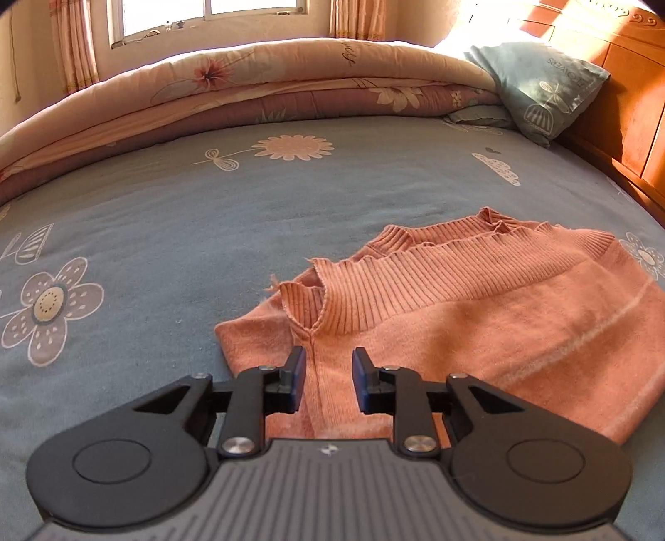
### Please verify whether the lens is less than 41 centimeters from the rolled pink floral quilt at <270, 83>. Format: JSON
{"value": false}

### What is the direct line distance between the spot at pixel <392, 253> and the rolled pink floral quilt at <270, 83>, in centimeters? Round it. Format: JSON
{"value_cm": 56}

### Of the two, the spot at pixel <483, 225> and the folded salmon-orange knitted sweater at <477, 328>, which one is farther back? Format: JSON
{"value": "spot at pixel <483, 225>"}

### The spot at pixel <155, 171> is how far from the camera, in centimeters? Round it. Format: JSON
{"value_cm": 47}

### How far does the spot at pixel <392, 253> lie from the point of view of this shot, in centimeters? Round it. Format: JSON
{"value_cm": 29}

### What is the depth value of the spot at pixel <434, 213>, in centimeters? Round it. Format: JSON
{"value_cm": 37}

